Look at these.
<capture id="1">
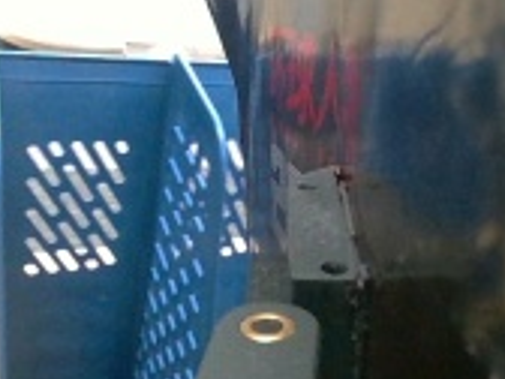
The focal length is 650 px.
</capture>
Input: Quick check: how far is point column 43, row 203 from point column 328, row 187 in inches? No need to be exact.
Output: I'd say 10 inches.
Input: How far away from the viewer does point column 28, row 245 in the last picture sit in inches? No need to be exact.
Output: Its depth is about 14 inches.
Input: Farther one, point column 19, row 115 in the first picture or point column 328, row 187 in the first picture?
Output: Point column 19, row 115 in the first picture lies farther out.
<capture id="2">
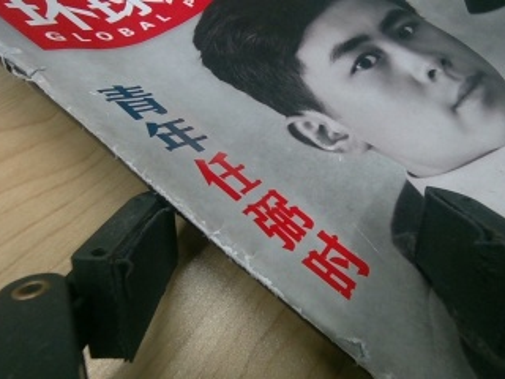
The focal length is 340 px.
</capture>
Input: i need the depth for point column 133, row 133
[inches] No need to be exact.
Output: 4 inches, roughly.
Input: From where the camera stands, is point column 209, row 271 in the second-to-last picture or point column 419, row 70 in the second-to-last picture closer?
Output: Pretty sure it's point column 419, row 70 in the second-to-last picture.
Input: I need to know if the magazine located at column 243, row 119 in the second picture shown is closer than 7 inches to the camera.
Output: yes
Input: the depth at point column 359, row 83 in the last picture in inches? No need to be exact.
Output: 5 inches or so.
